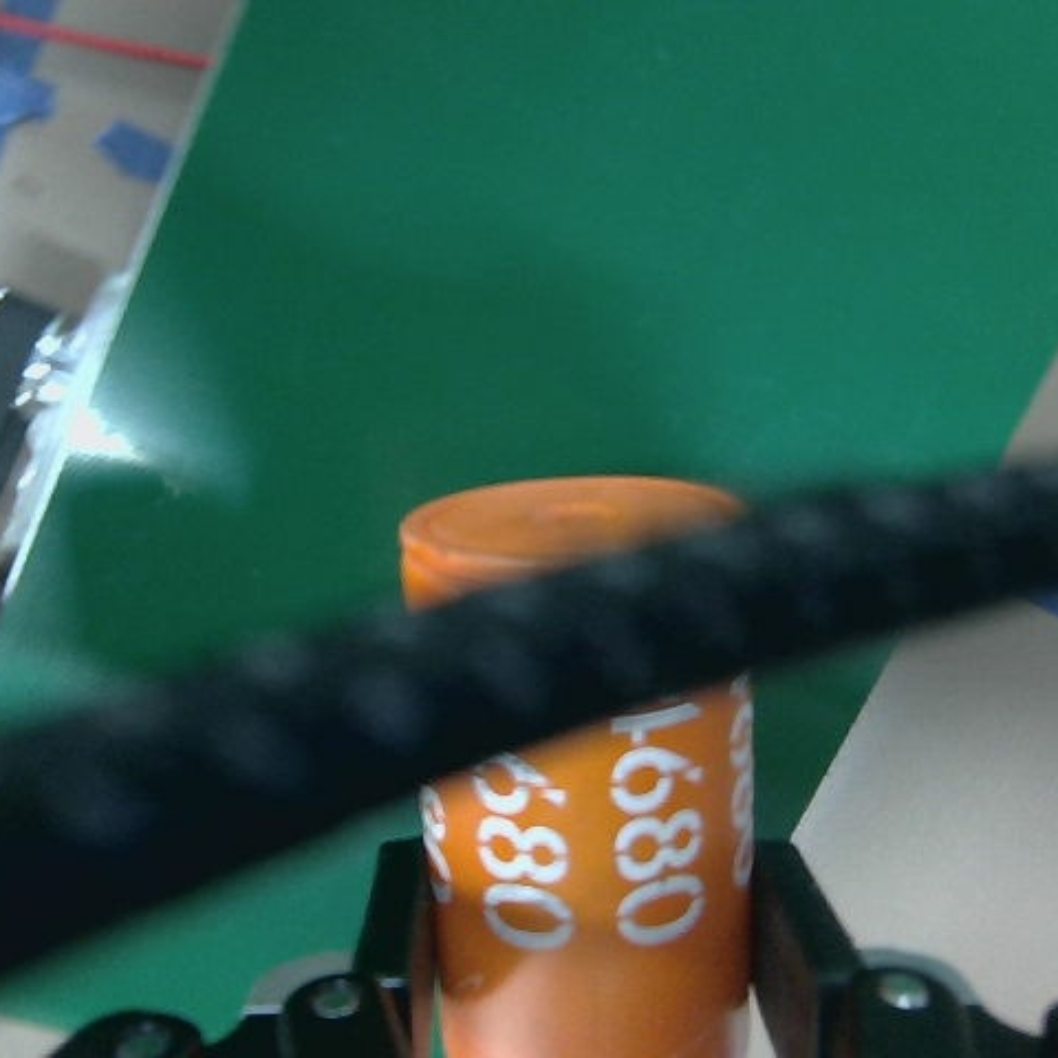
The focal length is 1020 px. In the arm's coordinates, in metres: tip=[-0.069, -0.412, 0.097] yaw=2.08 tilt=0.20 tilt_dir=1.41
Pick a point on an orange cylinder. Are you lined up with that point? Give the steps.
Orange cylinder: pixel (591, 854)
Where the gripper would land: (585, 899)
Error right in the picture ≈ -0.006 m
Error up in the picture ≈ 0.028 m
Picture right, in the arm's axes = (cos(yaw), sin(yaw)) = (cos(2.08), sin(2.08)) = (-0.487, 0.873)
Picture up, in the arm's axes = (-sin(yaw), cos(yaw)) = (-0.873, -0.487)
Move = error right * picture right + error up * picture up = -0.006 * (-0.487, 0.873) + 0.028 * (-0.873, -0.487) = (-0.022, -0.019) m
New position = tip + move = (-0.069, -0.412) + (-0.022, -0.019) = (-0.091, -0.431) m
Distance to move = sqrt((-0.022)^2 + (-0.019)^2) = 0.029 m
Lined up (within 0.02 m)? 0.029 >= 0.02, so no
